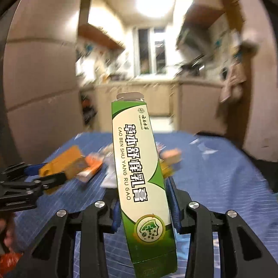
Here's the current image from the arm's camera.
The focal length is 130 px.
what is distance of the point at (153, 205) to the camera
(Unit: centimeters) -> About 8.8 cm
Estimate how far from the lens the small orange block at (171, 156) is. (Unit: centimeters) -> About 35.6 cm
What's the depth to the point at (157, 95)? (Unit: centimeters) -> About 256.2 cm
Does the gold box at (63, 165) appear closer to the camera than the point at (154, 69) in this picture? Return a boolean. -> True
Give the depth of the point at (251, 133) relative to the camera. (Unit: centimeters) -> About 82.4 cm
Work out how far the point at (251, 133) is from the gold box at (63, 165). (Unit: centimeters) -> About 125.5 cm
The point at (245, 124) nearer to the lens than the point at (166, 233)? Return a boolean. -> False
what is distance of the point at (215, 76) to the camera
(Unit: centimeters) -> About 135.8 cm
